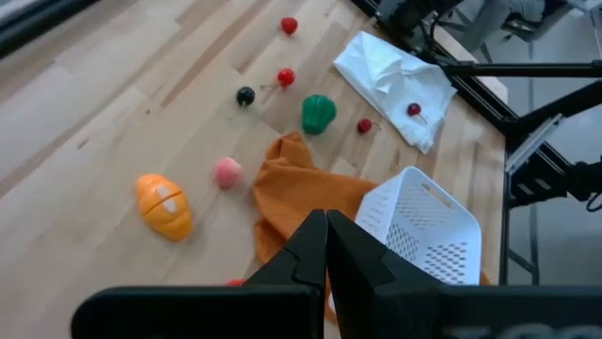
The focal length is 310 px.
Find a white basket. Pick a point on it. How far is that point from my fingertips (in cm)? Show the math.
Where the fingertips would meet: pixel (331, 225), depth: about 11.0 cm
White basket: pixel (410, 215), depth: about 44.8 cm
Ahead = object depth - fingertip depth = 44.8 - 11.0 = 33.8 cm
Right of the fingertips: about 14.8 cm
Down from the fingertips: about 4.4 cm
Total distance = sqrt(ahead^2 + right^2 + down^2) = sqrt(33.8^2 + 14.8^2 + 4.4^2) = 37.2 cm
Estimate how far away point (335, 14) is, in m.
0.572
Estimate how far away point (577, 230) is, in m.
2.574
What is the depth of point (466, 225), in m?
0.410
